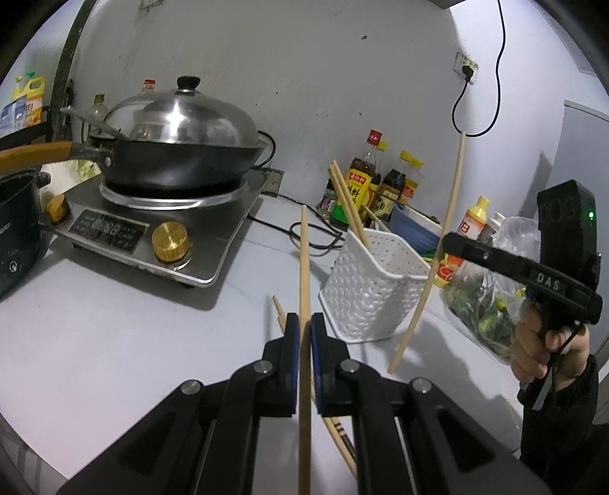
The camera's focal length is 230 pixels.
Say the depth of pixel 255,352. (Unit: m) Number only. 0.239
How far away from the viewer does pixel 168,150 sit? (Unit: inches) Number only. 8.4
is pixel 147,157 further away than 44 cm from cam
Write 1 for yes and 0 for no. 0
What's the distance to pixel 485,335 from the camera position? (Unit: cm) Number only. 34.6
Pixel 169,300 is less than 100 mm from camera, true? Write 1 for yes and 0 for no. 0
